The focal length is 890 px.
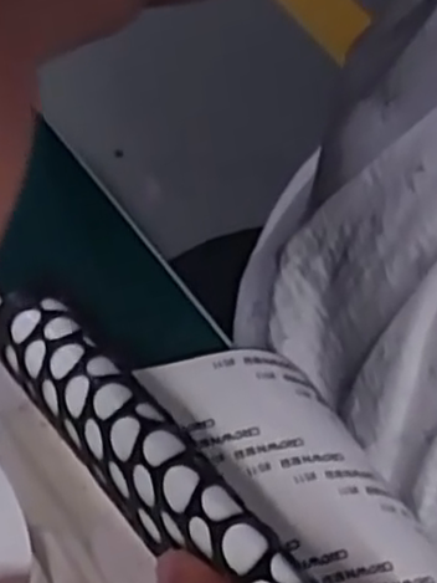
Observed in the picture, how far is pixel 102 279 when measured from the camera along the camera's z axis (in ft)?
0.93

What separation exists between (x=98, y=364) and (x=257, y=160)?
1042mm

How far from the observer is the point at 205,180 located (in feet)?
4.00

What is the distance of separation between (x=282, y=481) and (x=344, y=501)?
1.9 centimetres

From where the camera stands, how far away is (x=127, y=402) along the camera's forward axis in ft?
0.67

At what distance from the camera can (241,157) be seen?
1.22m

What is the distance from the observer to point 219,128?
3.890 ft

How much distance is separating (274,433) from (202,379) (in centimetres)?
2.8

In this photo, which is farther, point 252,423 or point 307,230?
point 307,230

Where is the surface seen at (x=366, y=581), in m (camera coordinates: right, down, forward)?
(0.041, 0.080, 0.238)

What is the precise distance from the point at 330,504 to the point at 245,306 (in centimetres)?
18.6

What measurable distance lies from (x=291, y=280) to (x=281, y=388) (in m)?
0.08

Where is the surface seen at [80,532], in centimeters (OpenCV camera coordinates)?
(-4.0, 6.9, 24.8)

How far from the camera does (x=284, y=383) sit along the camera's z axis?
0.28 metres

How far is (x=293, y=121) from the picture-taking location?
1224 millimetres

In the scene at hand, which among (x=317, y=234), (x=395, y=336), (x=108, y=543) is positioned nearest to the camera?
(x=108, y=543)

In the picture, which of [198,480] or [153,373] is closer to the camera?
[198,480]

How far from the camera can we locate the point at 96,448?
0.21 meters

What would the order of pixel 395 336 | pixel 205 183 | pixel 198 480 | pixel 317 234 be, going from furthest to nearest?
pixel 205 183 > pixel 317 234 > pixel 395 336 > pixel 198 480

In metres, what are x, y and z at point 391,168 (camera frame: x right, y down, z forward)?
(0.051, -0.036, 0.269)

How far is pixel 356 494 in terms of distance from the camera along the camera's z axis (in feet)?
0.85

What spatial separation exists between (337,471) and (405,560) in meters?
0.03
